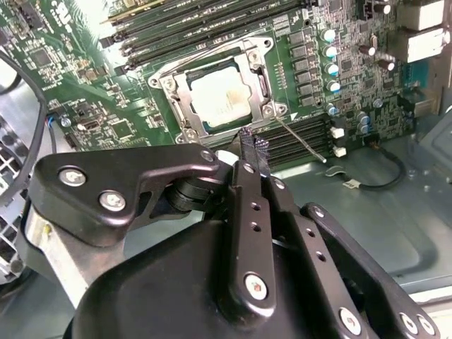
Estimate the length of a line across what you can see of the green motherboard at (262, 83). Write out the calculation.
Physical span ~ 31.3 cm
Opposite edges: (37, 83), (425, 83)
Apparent span = 425 - 37 = 388 px
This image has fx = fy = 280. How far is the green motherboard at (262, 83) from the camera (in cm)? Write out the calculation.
Depth = focal length * physical span / apparent span = 280 * 31.3 / 388 = 22.6 cm
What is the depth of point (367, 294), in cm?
8.8
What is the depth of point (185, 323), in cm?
5.6
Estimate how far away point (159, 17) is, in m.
0.20
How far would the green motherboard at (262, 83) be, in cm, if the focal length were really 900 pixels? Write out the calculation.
Depth = focal length * physical span / apparent span = 900 * 31.3 / 388 = 72.6 cm
